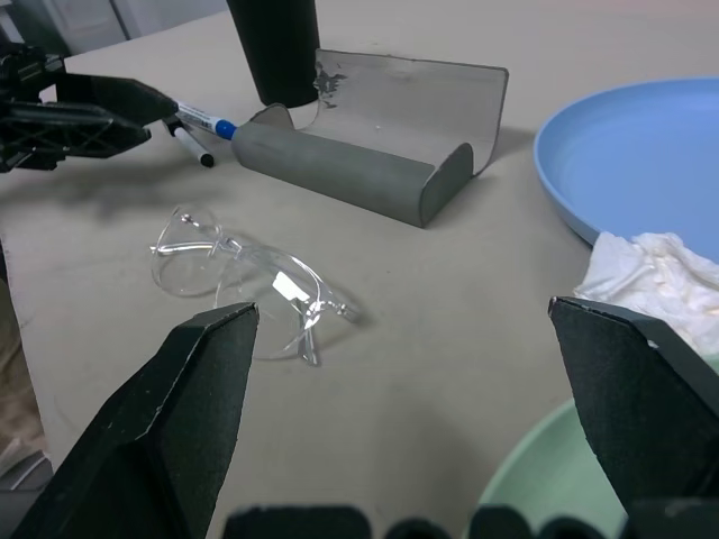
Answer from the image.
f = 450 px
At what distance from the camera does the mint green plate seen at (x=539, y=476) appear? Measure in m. 0.117
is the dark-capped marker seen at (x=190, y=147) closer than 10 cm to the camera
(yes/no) no
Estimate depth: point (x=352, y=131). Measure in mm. 291
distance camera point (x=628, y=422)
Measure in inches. 2.9
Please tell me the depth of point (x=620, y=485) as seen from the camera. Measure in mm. 76
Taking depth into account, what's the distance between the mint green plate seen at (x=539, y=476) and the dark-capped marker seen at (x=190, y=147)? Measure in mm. 278
